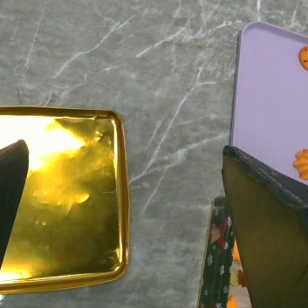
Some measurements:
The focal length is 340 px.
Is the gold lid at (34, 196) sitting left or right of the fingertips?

Left

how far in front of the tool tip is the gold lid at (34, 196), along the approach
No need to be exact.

7 cm

